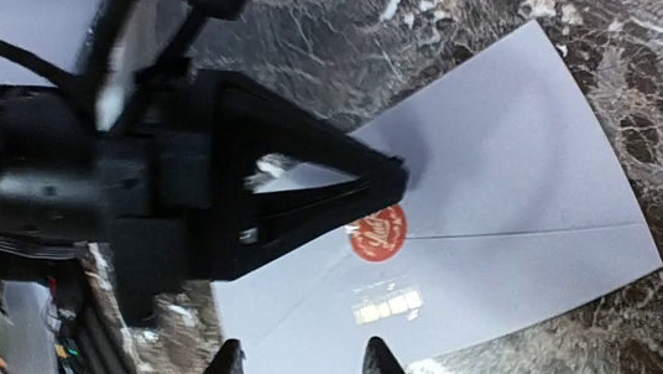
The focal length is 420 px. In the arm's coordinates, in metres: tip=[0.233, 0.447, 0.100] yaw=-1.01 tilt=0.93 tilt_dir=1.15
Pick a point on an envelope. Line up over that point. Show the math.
Envelope: pixel (526, 229)
Spot straight below the gripper: (431, 311)
Gap right in the picture ~ 0.042 m
Gap up in the picture ~ 0.031 m
Picture right, in the arm's axes = (cos(yaw), sin(yaw)) = (cos(-1.01), sin(-1.01)) = (0.532, -0.847)
Picture up, in the arm's axes = (-sin(yaw), cos(yaw)) = (0.847, 0.532)
Move = gap right * picture right + gap up * picture up = 0.042 * (0.532, -0.847) + 0.031 * (0.847, 0.532) = (0.049, -0.019) m
New position = tip + move = (0.233, 0.447) + (0.049, -0.019) = (0.282, 0.428) m
Distance to move = sqrt(0.049**2 + (-0.019)**2) = 0.053 m
Lined up before the move (within 0.02 m)? 0.053 >= 0.02, so no
